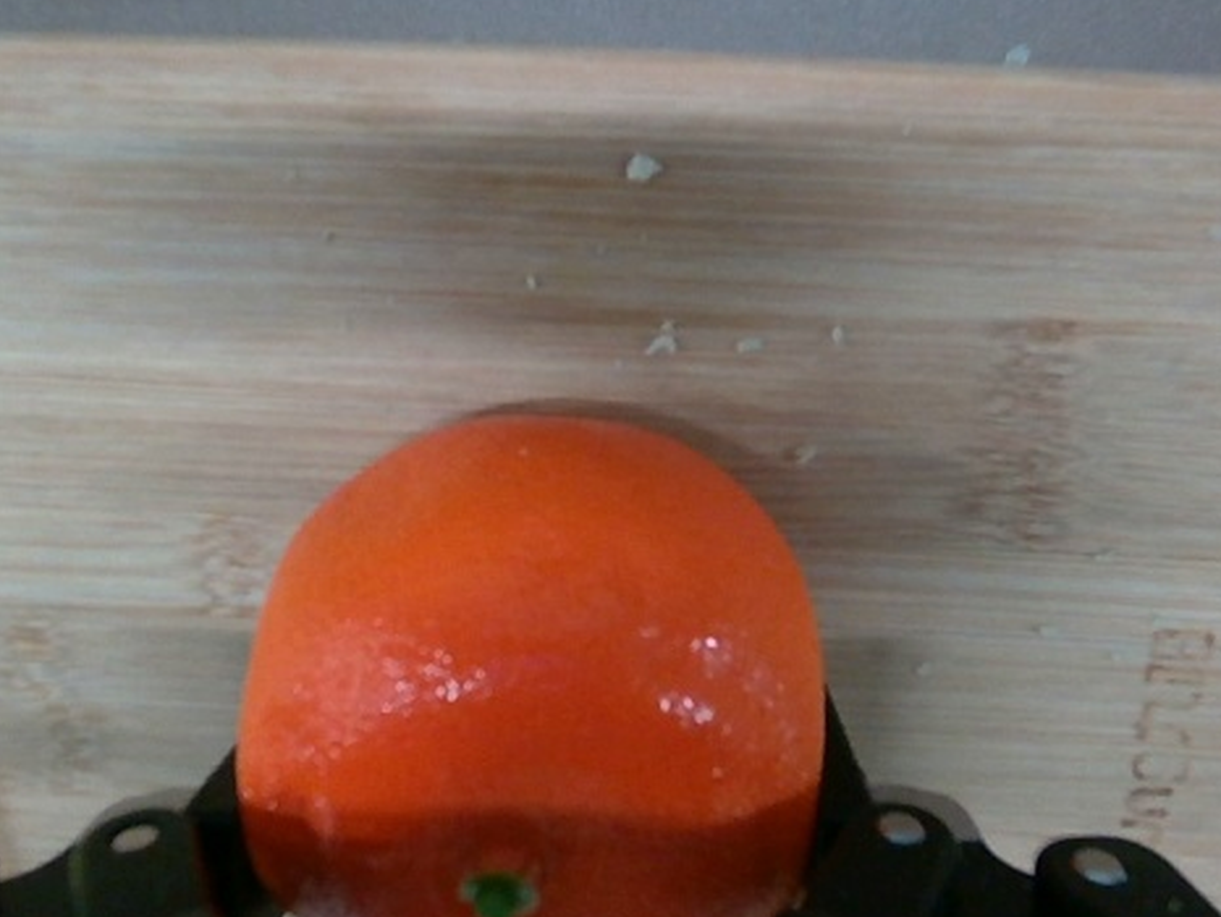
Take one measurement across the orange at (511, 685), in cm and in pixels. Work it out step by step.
Actual size ≈ 6.7 cm
Edges: (247, 685), (821, 685)
Size in pixels = 821 - 247 = 574 px
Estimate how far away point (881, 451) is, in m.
0.153
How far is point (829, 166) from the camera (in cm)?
14.2
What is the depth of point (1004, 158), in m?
0.141
